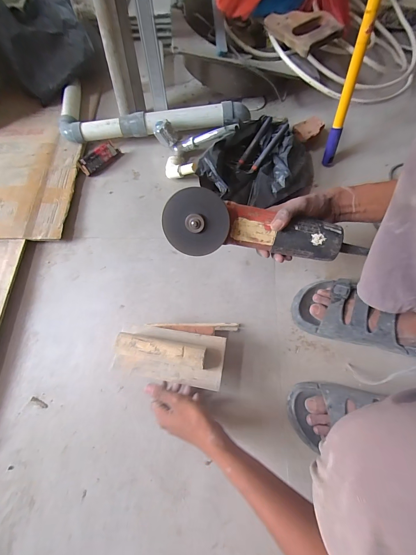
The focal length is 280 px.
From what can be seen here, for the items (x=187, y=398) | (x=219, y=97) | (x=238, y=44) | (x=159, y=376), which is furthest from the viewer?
(x=219, y=97)

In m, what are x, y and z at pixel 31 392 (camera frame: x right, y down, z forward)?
(-0.338, 0.219, 0.517)

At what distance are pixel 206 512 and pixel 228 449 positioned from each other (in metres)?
0.18

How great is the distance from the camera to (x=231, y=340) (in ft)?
1.77

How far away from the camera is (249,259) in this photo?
0.60m

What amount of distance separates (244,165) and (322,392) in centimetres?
48.6

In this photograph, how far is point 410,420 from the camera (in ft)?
0.39

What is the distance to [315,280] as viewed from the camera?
1.904ft

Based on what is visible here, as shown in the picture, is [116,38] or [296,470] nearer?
[296,470]

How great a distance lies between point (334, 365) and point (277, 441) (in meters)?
0.17

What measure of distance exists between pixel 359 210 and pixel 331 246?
0.08 meters

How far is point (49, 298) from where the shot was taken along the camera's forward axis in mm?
586

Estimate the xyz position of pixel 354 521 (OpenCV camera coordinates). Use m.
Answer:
(0.057, 0.095, 0.110)

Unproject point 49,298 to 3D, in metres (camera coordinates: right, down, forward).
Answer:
(-0.345, 0.045, 0.585)

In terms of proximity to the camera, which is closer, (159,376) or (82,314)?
(159,376)

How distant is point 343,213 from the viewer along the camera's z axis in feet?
1.45

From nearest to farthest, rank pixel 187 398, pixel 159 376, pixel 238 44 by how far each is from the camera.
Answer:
pixel 187 398, pixel 159 376, pixel 238 44

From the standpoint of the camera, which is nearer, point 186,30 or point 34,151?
point 186,30

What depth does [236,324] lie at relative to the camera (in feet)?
1.81

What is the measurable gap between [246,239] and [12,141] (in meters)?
0.70

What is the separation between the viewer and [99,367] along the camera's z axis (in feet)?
1.76

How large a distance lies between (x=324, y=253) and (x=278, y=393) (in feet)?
0.88

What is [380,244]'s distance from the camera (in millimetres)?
323
